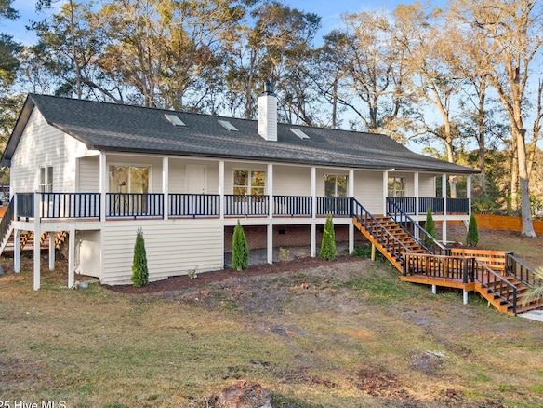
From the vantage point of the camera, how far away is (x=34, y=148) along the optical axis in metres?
17.4

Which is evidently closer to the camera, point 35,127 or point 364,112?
point 35,127

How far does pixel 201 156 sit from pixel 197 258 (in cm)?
341

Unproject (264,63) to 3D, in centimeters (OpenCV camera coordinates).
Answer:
(-60, -1202, 3792)

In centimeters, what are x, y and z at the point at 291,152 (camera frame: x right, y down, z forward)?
(82, -211, 1810)

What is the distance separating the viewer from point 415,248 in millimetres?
17563

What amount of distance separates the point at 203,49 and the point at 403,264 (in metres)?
25.5

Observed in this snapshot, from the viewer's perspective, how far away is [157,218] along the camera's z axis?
14018 mm

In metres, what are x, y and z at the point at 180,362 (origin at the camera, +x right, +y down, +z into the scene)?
(-1.53, 2.67, 7.45)

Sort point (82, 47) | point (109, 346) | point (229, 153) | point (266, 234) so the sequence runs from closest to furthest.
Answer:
point (109, 346) → point (229, 153) → point (266, 234) → point (82, 47)

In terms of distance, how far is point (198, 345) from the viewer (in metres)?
8.54

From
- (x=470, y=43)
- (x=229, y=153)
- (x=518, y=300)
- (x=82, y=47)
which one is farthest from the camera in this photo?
(x=82, y=47)

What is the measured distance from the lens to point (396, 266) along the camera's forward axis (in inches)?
635

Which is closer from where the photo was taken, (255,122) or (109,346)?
(109,346)

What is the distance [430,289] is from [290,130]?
1131 centimetres

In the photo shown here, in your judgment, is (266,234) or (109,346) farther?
(266,234)

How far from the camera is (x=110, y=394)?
5881 millimetres

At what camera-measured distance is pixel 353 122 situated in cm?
4247

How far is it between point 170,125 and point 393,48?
24.8 m

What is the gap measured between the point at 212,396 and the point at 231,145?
12.3 m

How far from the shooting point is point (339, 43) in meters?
39.0

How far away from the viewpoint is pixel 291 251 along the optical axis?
18.5m

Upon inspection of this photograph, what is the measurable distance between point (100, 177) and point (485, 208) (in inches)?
1227
